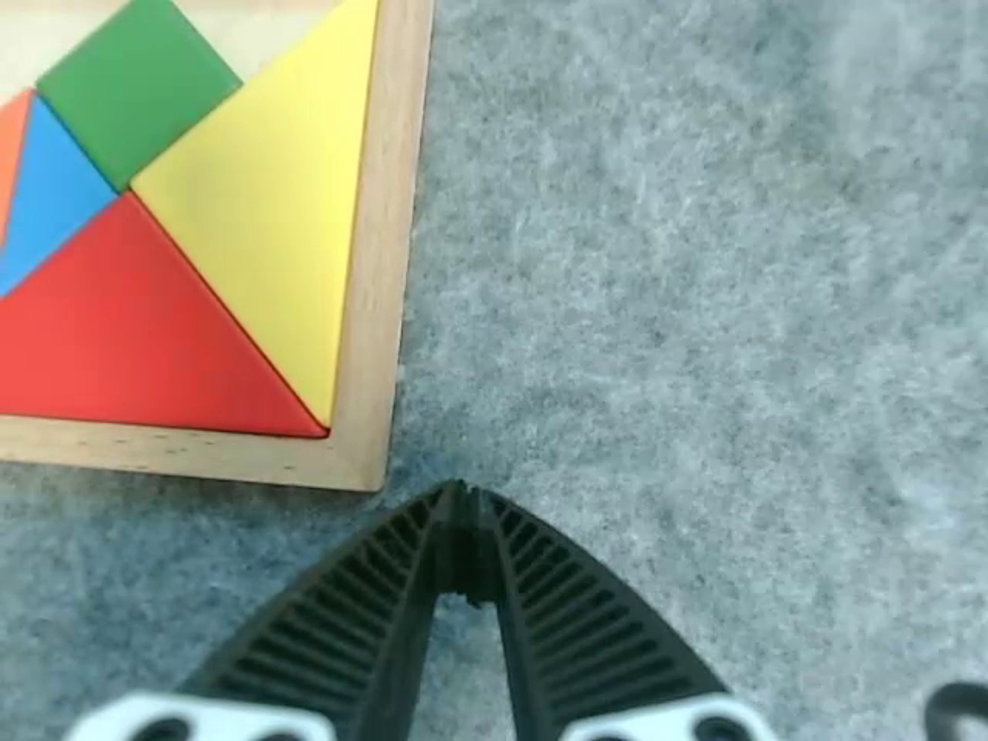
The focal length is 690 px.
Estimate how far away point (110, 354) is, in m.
0.140
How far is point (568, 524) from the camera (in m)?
0.135
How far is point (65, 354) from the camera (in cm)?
14.1
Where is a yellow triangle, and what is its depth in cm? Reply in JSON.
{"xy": [280, 203], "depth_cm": 14.1}
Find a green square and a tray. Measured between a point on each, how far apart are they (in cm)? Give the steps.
Green square: at (136, 85), depth ≈ 14.8 cm
Tray: at (388, 309), depth ≈ 14.2 cm
Difference across the image ≈ 7.3 cm
Depth difference = 14.8 - 14.2 = 0.6 cm
Total distance = √(difference across the image² + depth difference²) = √(7.3² + 0.6²) = 7.3 cm
